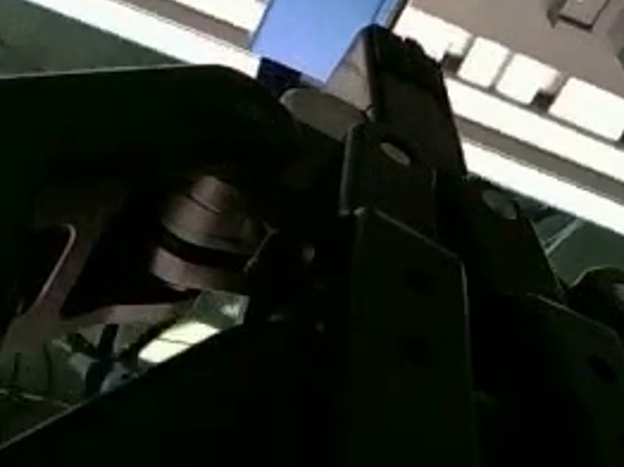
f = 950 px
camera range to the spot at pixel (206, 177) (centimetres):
10.9
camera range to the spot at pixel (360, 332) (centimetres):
8.5
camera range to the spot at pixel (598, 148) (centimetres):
37.4
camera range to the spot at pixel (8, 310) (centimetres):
7.6
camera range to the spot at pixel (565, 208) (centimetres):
39.2
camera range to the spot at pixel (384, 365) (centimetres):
8.2
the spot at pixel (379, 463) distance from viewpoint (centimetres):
7.3
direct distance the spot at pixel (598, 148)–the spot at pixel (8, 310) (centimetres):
33.1
